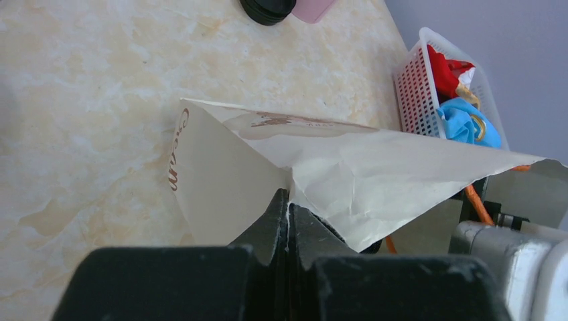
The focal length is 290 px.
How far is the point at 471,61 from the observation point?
683 millimetres

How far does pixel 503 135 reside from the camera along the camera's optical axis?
0.639m

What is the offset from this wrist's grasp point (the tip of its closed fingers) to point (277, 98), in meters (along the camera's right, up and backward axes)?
(-0.017, 0.117, -0.305)

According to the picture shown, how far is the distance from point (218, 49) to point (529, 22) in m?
0.656

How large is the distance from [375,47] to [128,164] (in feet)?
1.898

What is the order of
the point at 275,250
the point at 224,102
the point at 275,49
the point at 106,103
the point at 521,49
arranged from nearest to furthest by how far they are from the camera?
1. the point at 275,250
2. the point at 106,103
3. the point at 224,102
4. the point at 275,49
5. the point at 521,49

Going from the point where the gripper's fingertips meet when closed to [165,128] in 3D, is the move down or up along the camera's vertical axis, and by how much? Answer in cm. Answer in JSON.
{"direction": "up", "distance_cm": 5.7}

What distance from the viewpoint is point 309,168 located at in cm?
12.7

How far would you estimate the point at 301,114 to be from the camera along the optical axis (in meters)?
0.472

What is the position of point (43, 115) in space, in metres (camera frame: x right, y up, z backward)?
(-0.242, 0.045, -0.282)

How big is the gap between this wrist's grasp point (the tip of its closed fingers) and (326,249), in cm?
7.3

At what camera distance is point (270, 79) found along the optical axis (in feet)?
1.504

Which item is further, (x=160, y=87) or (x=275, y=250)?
(x=160, y=87)

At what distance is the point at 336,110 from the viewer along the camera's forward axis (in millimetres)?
521

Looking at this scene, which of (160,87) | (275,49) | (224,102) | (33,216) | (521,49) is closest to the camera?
(33,216)

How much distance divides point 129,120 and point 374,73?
497 millimetres

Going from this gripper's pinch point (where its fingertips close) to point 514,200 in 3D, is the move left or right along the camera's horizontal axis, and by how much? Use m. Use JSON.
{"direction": "right", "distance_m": 0.139}

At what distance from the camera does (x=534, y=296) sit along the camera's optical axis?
8.5 cm

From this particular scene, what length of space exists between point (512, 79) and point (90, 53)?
0.810m

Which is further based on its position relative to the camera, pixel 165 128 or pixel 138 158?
pixel 165 128

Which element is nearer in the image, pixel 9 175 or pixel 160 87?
pixel 9 175

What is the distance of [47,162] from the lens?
272 millimetres

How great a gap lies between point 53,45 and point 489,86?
835 mm

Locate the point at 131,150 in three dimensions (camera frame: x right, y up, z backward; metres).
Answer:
(-0.173, 0.012, -0.316)

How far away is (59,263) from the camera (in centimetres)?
25.5

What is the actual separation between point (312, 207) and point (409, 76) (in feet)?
1.894

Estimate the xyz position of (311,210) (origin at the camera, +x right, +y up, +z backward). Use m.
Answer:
(0.009, -0.021, -0.119)
